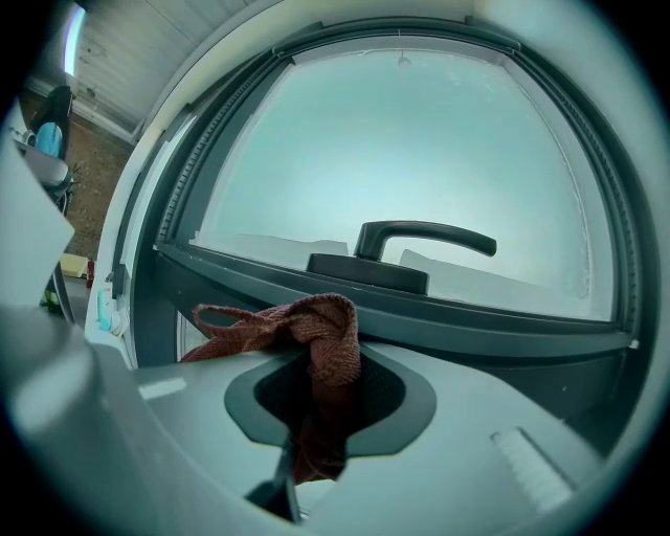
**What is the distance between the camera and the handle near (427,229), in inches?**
Roughly 5.1in.

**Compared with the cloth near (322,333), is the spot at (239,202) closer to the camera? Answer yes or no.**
No.

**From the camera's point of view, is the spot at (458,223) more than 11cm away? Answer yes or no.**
Yes.

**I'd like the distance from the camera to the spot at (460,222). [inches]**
Roughly 6.2in.

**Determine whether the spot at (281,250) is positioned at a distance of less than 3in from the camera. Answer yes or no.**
No.

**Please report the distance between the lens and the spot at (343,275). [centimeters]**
Roughly 14.2cm.

